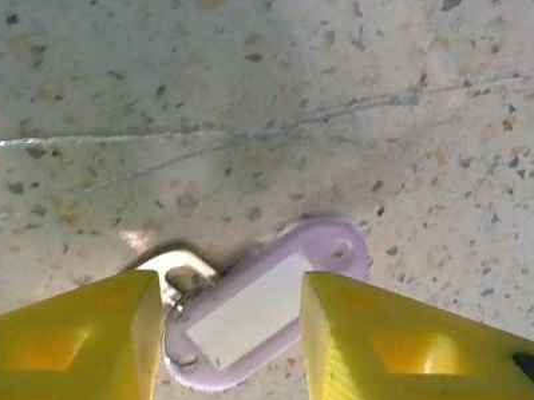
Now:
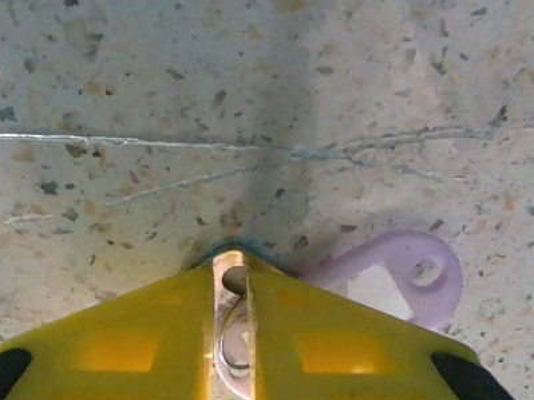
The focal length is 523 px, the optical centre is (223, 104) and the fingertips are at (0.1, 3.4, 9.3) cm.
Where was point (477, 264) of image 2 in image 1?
[420, 217]
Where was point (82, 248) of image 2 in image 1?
[54, 239]
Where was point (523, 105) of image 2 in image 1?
[441, 70]
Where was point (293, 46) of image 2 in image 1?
[221, 38]
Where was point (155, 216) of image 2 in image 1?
[117, 203]
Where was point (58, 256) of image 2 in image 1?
[33, 248]
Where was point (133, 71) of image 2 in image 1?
[77, 76]
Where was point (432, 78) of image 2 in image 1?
[354, 54]
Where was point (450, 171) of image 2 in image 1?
[382, 136]
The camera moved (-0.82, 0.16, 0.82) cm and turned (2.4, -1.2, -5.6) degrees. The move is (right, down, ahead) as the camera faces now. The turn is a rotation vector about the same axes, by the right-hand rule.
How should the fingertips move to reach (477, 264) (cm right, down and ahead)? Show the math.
In image 1: (420, 217)
Lens distortion: small
With the camera's turn undone = (420, 217) rotated by (-2.4, 1.2, 5.6) degrees = (421, 261)
Shift in x = 421 − 477 = -56 px
Pixels from centre = 421 − 223 = 198 px
Depth = (focal length × move right − pixels from centre × move ahead) / shift = (523 × (-0.82) − 198 × 0.82) / (-56) = (-428.86 − 162.36) / (-56) = -591.22 / (-56) = 10.6 cm
Right of the camera = (x − centre x) × depth / focal length = (477 − 223) × 10.6 / 523 = 5.1 cm
Down from the camera = (y − centre y) × depth / focal length = (264 − 104) × 10.6 / 523 = 3.2 cm
From the fingertips = (right, down, depth) − fingertips = (5.1, 3.2, 10.6) − (0.1, 3.4, 9.3) = (5.0, -0.2, 1.3) cm
Between the fingers? no
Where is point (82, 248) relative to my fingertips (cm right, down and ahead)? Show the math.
In image 1: (54, 239)
Lens distortion: small
With the camera's turn undone = (54, 239) rotated by (-2.4, 1.2, 5.6) degrees = (51, 245)
Shift in x = 51 − 82 = -31 px
Pixels from centre = 51 − 223 = -172 px
Depth = (focal length × move right − pixels from centre × move ahead) / shift = (523 × (-0.82) − (-172) × 0.82) / (-31) = (-428.86 − (-141.04)) / (-31) = -287.82 / (-31) = 9.3 cm
Right of the camera = (x − centre x) × depth / focal length = (82 − 223) × 9.3 / 523 = -2.5 cm
Down from the camera = (y − centre y) × depth / focal length = (248 − 104) × 9.3 / 523 = 2.6 cm
From the fingertips = (right, down, depth) − fingertips = (-2.5, 2.6, 9.3) − (0.1, 3.4, 9.3) = (-2.6, -0.8, 0.0) cm
Between the fingers? maybe
